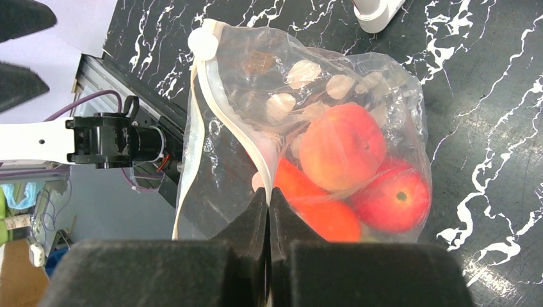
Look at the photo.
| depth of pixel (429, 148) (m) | 0.307 |
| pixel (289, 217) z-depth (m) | 0.100 |
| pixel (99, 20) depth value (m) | 0.599 |
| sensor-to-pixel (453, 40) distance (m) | 0.295 |
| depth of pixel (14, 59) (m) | 0.547 |
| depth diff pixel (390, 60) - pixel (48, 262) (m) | -0.397 |
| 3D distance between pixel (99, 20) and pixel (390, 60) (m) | 0.613 |
